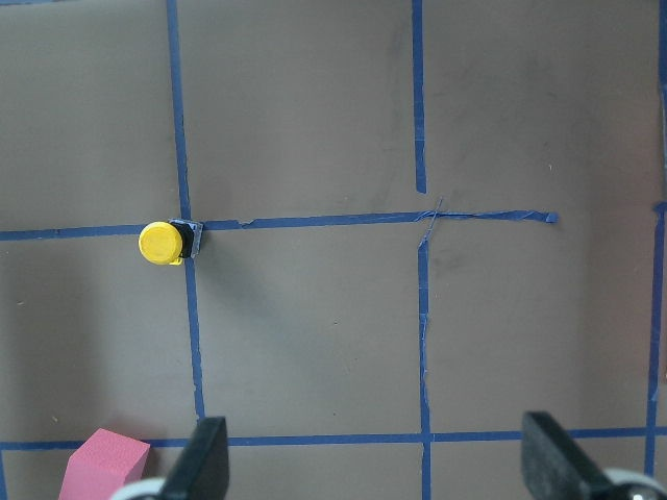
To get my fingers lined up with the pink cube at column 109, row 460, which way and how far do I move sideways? 9.5 inches left
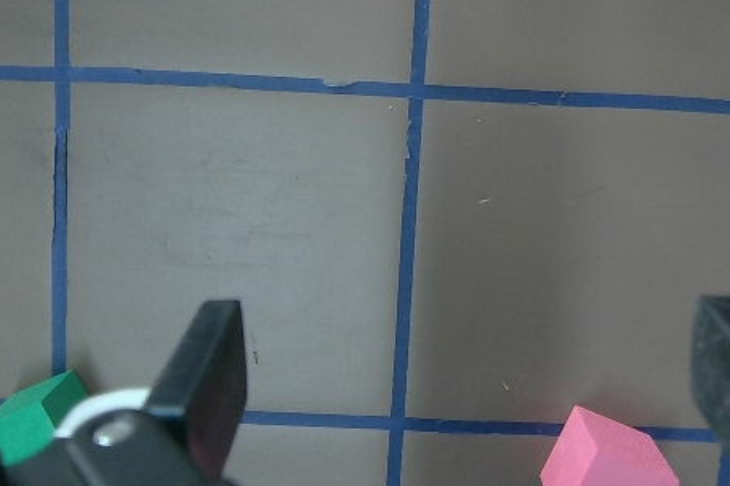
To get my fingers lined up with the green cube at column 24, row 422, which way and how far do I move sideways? 10.3 inches left
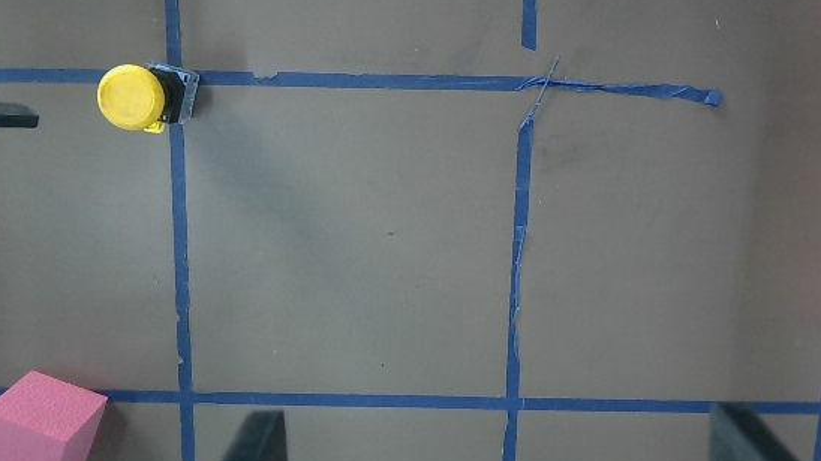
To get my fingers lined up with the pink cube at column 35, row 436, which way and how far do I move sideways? 11.2 inches left
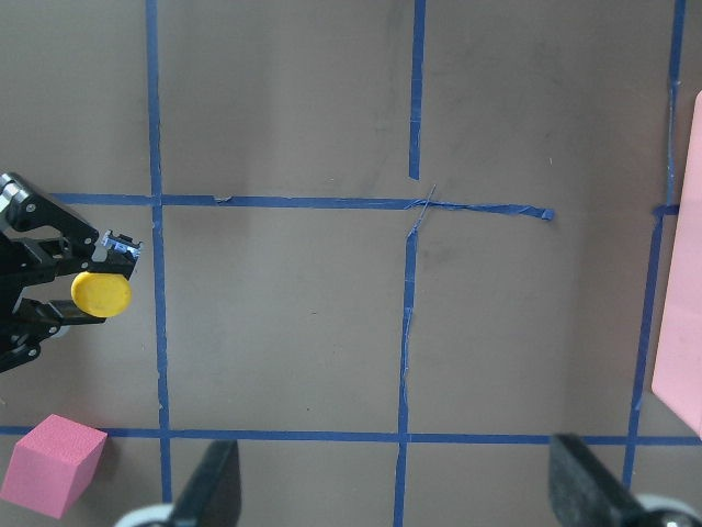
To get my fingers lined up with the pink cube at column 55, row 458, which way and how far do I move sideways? 11.2 inches left
